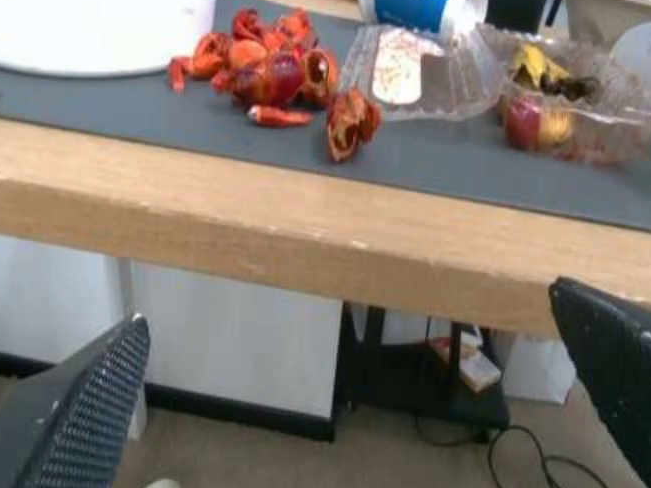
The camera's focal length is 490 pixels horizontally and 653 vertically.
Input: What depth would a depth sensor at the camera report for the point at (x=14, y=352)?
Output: About 103.1 centimetres
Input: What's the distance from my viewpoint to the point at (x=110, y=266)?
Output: About 85.0 centimetres
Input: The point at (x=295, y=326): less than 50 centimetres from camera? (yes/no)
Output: No
